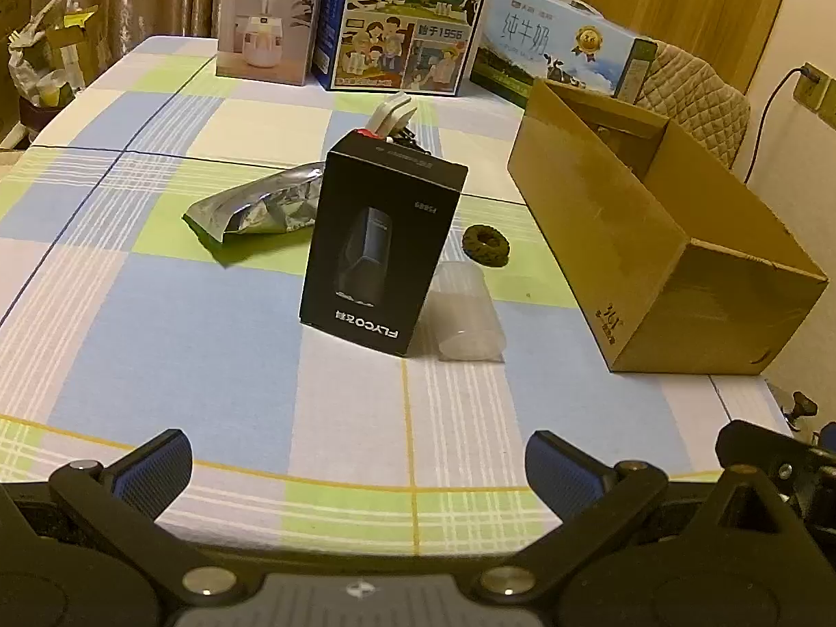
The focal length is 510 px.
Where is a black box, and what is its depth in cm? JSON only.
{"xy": [384, 247], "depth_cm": 30.9}
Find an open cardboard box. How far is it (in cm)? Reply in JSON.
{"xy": [667, 260], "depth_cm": 31.2}
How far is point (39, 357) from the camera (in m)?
0.30
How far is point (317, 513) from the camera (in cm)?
26.2
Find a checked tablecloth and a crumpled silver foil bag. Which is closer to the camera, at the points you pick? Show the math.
Checked tablecloth: at (31, 302), depth ≈ 32.8 cm
Crumpled silver foil bag: at (256, 206), depth ≈ 39.9 cm
Comparison: 32.8 < 39.9
Closer: checked tablecloth
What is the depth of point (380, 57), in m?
0.69
